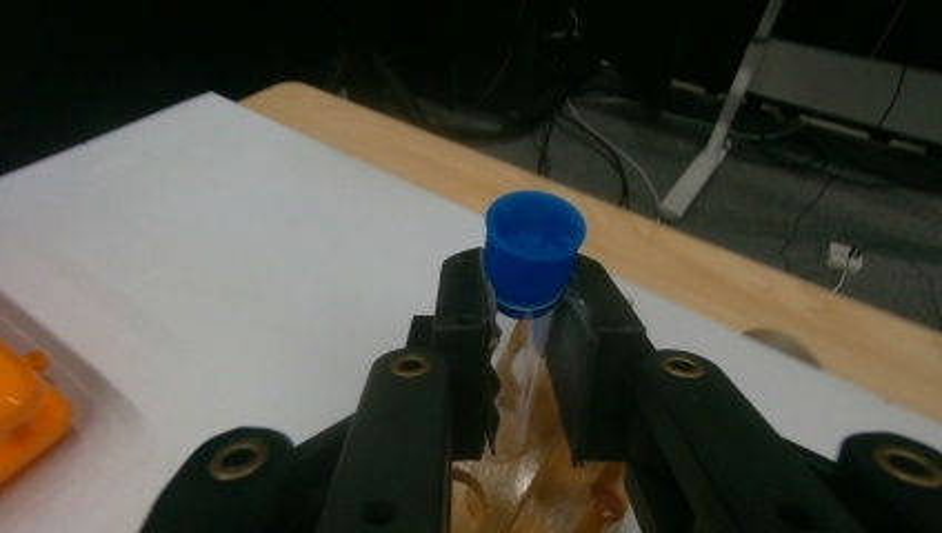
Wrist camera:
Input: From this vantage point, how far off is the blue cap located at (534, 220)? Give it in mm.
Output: That's 83 mm.
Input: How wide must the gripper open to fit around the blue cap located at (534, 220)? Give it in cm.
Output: About 1.5 cm across.
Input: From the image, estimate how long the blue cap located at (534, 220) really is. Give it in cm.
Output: Maybe 2.2 cm.
